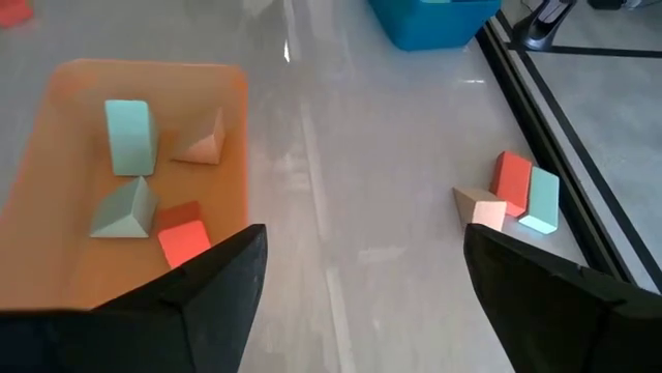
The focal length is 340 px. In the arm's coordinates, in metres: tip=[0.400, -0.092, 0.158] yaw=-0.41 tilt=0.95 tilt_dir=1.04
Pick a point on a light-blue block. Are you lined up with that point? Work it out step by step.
Light-blue block: pixel (539, 219)
Spot straight below the gripper: (307, 331)
Offset right in the image ≈ 0.205 m
Offset up in the image ≈ 0.098 m
Image right, in the arm's axes = (cos(yaw), sin(yaw)) = (cos(-0.41), sin(-0.41)) = (0.917, -0.399)
Image up, in the arm's axes = (-sin(yaw), cos(yaw)) = (0.399, 0.917)
Move = offset right × image right + offset up × image up = 0.205 × (0.917, -0.399) + 0.098 × (0.399, 0.917) = (0.227, 0.008) m
Goal = tip + move = (0.400, -0.092) + (0.227, 0.008) = (0.627, -0.084) m
Distance to move = √(0.227² + 0.008²) = 0.227 m
Lined up (within 0.02 m)? 0.227 ≥ 0.02, so no
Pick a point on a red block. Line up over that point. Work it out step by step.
Red block: pixel (511, 177)
Spot straight below the gripper: (307, 331)
Offset right in the image ≈ 0.188 m
Offset up in the image ≈ 0.139 m
Image right, in the arm's axes = (cos(yaw), sin(yaw)) = (cos(-0.41), sin(-0.41)) = (0.917, -0.399)
Image up, in the arm's axes = (-sin(yaw), cos(yaw)) = (0.399, 0.917)
Move = offset right × image right + offset up × image up = 0.188 × (0.917, -0.399) + 0.139 × (0.399, 0.917) = (0.228, 0.052) m
Goal = tip + move = (0.400, -0.092) + (0.228, 0.052) = (0.628, -0.040) m
Distance to move = √(0.228² + 0.052²) = 0.234 m
Already lined up (within 0.02 m)? 0.234 ≥ 0.02, so no
